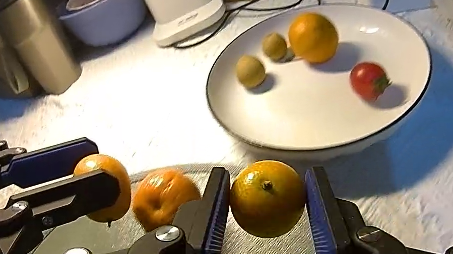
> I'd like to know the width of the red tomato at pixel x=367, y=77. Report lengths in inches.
1.1
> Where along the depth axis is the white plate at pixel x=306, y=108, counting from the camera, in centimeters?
23.5
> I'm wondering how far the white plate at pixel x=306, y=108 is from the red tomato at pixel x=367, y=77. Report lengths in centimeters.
5.3
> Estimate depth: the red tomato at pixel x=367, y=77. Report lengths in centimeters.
20.9
